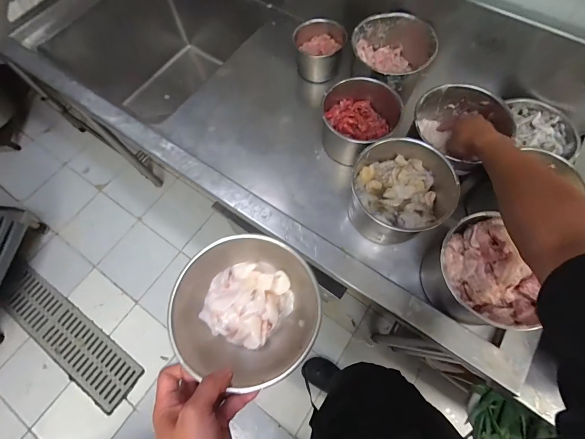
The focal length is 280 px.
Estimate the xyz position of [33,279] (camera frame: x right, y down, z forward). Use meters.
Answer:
(-1.268, 0.295, 1.381)

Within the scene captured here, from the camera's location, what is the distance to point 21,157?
166.3 cm

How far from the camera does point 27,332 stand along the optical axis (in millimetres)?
1306

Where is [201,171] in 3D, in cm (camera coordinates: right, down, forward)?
(-19.6, -10.3, 60.5)

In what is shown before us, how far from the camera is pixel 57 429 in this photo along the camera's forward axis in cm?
117.7

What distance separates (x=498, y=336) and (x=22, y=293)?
1869 millimetres

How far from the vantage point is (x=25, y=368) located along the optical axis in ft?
4.128

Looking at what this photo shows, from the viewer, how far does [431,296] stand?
0.504 metres

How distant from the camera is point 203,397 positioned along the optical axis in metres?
0.264

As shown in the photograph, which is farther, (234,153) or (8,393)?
(8,393)

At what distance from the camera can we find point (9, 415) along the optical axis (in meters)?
1.222

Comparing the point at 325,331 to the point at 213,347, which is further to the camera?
the point at 325,331

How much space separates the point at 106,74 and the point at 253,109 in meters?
0.682

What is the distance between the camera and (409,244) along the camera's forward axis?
1.806 ft

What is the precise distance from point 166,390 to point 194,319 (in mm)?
84

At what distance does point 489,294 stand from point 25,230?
1.804m

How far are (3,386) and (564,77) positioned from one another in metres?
2.212

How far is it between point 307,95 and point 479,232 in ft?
1.727

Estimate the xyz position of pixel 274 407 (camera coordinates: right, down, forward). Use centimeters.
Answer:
(-7.7, 78.8, 118.5)

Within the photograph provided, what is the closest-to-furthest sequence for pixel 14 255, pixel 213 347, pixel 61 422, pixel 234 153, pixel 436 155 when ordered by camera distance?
1. pixel 213 347
2. pixel 436 155
3. pixel 234 153
4. pixel 61 422
5. pixel 14 255

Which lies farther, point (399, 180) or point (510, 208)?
point (399, 180)

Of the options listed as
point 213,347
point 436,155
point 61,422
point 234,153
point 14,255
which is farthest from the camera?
point 14,255

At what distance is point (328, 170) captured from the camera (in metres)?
0.621
